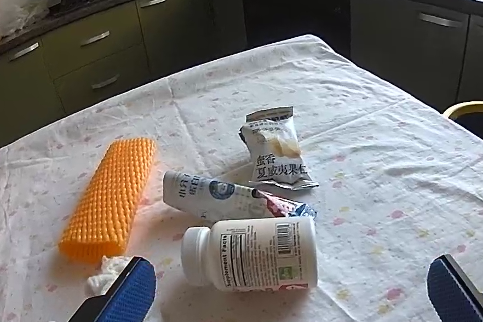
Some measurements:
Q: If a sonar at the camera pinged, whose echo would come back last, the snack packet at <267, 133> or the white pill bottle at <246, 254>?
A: the snack packet
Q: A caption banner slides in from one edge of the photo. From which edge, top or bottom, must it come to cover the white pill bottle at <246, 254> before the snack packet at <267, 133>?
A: bottom
